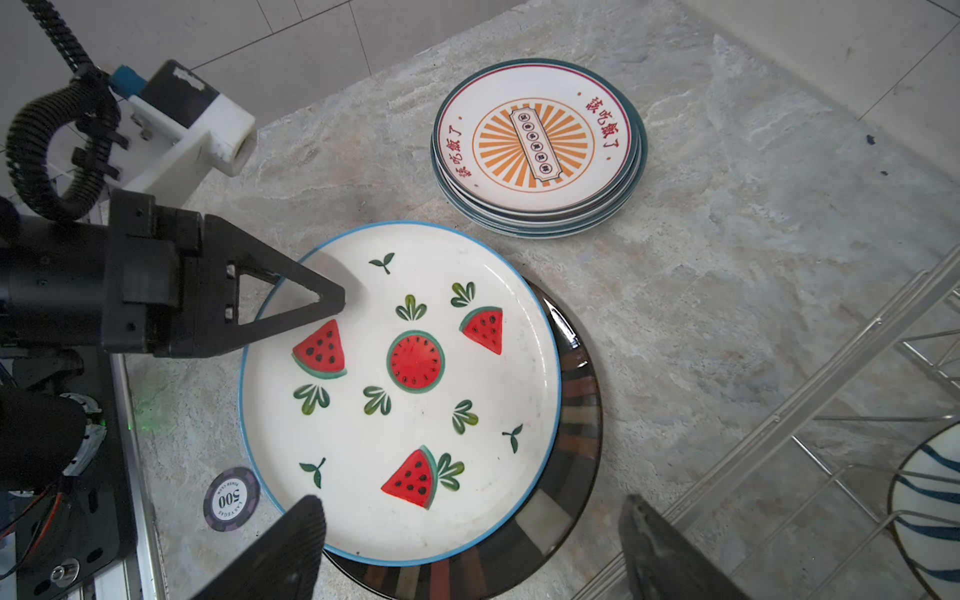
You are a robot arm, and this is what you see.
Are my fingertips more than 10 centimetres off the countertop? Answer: Yep.
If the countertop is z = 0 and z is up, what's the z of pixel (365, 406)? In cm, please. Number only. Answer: 3.5
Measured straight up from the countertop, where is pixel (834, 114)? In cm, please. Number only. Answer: 0.0
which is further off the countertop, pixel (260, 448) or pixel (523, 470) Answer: pixel (260, 448)
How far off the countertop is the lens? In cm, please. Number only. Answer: 26.4
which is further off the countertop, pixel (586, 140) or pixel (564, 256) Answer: pixel (586, 140)
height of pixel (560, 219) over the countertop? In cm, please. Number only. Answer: 3.8
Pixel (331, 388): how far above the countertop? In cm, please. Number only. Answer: 4.5
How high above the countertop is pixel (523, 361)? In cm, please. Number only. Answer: 2.8
